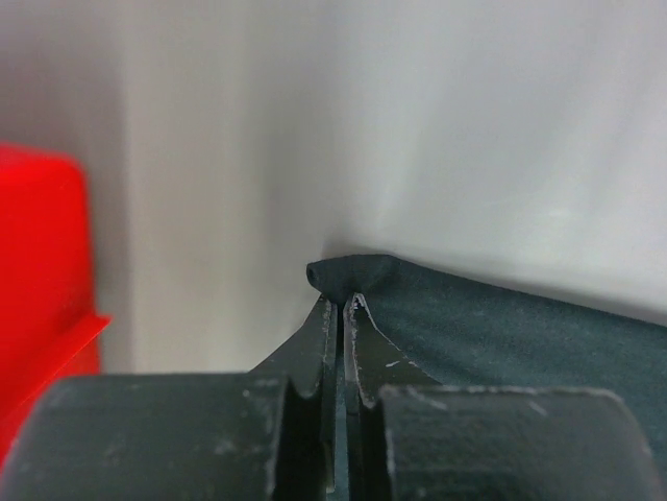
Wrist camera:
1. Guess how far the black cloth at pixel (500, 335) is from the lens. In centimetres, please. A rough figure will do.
The depth is 14 centimeters.
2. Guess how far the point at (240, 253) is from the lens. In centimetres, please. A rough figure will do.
The depth is 15 centimeters.
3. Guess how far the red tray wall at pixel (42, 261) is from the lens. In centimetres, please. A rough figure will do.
The depth is 13 centimeters.
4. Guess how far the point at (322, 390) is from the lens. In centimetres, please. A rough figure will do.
The depth is 7 centimeters.
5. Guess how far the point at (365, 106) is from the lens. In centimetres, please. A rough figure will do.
The depth is 13 centimeters.
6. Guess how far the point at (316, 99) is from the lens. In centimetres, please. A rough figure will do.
The depth is 13 centimeters.
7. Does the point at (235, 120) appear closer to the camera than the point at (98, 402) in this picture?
No.
